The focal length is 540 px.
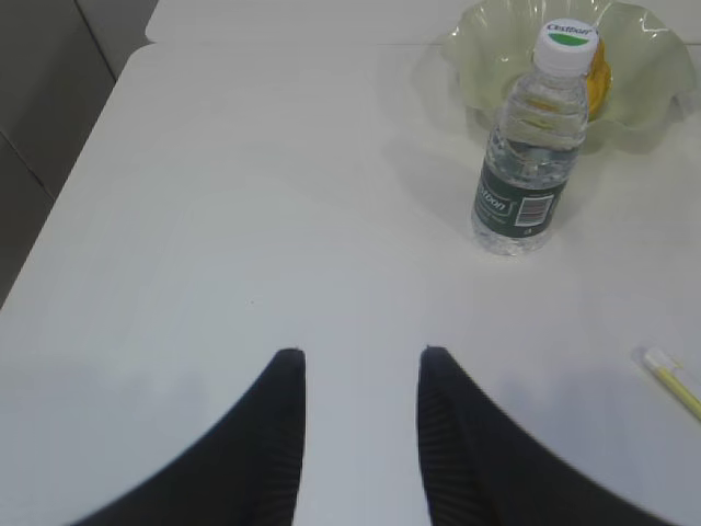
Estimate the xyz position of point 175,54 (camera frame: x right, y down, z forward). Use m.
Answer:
(-0.192, -0.211, 0.595)

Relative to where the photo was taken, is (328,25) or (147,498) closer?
(147,498)

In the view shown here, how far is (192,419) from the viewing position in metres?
0.35

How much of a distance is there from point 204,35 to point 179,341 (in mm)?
384

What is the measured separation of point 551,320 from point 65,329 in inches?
13.85

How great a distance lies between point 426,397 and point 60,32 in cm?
132.9

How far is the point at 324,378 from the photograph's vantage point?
0.37 m

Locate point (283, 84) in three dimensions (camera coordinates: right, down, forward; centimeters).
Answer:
(-7.0, -16.7, 55.6)

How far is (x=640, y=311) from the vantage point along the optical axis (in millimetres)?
387

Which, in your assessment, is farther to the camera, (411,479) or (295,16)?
(295,16)

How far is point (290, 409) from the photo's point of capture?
0.10 meters

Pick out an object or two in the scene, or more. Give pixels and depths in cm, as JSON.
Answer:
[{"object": "bottle", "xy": [531, 143], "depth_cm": 33.3}, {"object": "plate", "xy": [472, 56], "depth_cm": 51.7}]

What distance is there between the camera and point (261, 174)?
48.2 centimetres

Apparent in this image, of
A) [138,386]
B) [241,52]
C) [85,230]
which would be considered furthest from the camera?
[241,52]

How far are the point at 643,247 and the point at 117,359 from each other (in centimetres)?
40.0

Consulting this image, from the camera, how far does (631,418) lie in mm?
343

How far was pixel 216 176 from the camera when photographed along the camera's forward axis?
19.01 inches

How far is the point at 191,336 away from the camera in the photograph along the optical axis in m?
0.39
